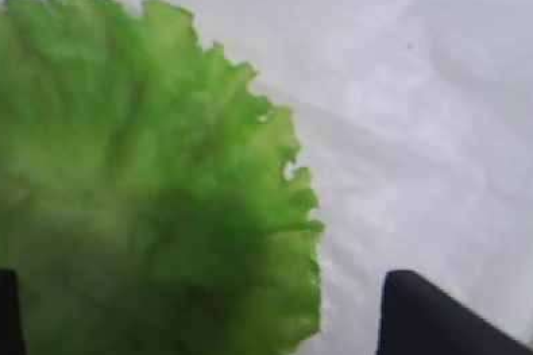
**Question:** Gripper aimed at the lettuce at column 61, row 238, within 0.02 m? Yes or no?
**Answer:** No.

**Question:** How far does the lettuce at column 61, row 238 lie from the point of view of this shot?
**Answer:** About 0.15 m.

